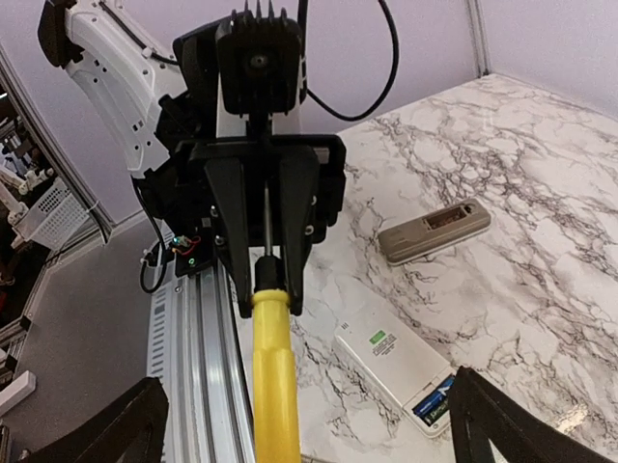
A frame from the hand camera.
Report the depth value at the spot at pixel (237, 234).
14.8cm

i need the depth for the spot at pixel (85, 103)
54.7cm

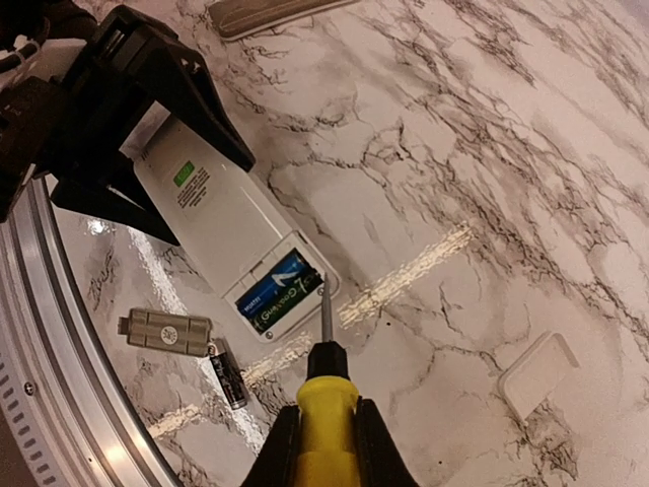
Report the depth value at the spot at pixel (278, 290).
16.8cm

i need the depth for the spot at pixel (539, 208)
20.9cm

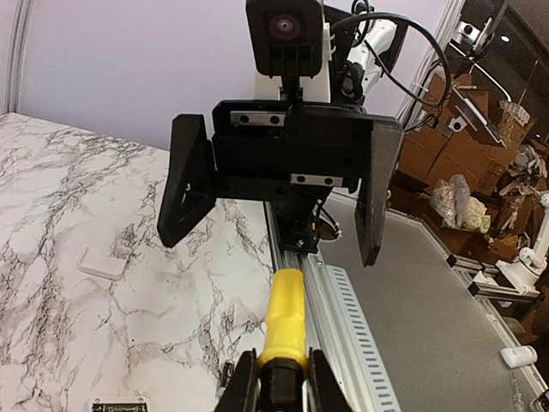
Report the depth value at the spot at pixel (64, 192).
36.6cm

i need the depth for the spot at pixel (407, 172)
208.5cm

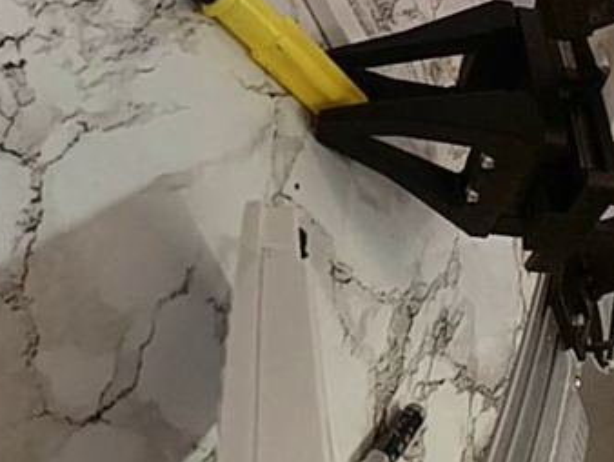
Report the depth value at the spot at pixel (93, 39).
15.7cm

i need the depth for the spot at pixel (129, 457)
13.3cm

